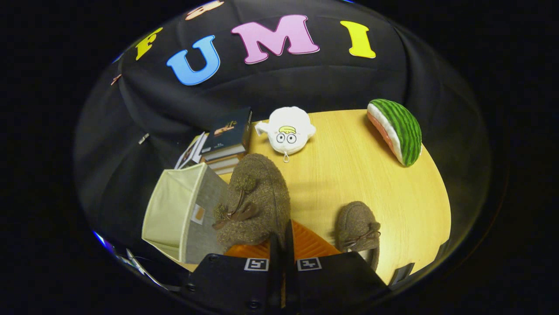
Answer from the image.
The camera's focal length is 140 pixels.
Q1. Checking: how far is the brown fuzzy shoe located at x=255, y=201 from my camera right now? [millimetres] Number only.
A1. 129

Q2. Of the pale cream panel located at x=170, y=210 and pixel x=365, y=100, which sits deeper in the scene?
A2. pixel x=365, y=100

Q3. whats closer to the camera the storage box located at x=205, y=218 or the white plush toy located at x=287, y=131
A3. storage box

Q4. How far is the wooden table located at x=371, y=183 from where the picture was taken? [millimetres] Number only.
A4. 327

